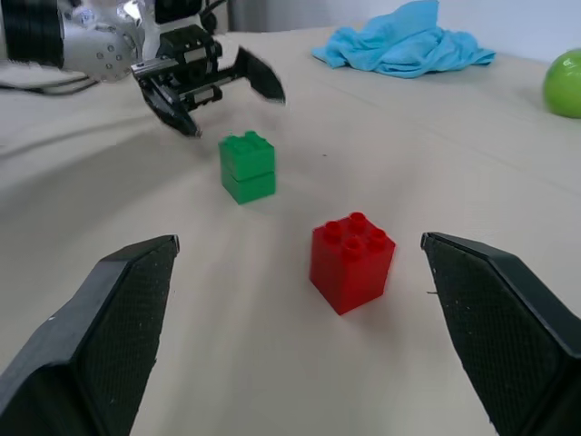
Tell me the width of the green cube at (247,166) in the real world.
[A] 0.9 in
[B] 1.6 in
[B]
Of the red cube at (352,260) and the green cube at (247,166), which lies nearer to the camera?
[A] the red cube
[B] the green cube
[A]
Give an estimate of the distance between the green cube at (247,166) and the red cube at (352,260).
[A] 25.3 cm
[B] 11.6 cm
[B]
